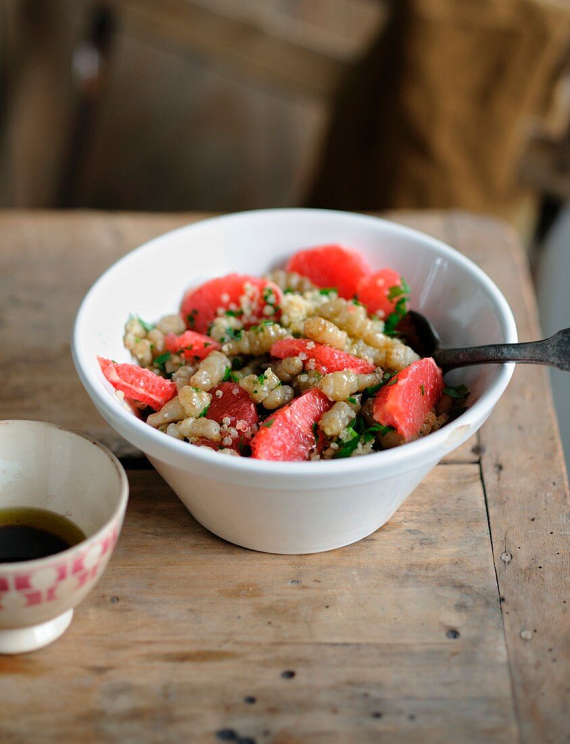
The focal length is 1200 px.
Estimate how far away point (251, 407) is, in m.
0.563
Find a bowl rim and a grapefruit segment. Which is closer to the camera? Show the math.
Bowl rim: pixel (298, 468), depth: about 50.6 cm
Grapefruit segment: pixel (320, 356), depth: about 57.4 cm
Compare the depths: 50.6 < 57.4
Closer: bowl rim
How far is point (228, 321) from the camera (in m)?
0.619
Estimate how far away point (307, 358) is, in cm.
57.6
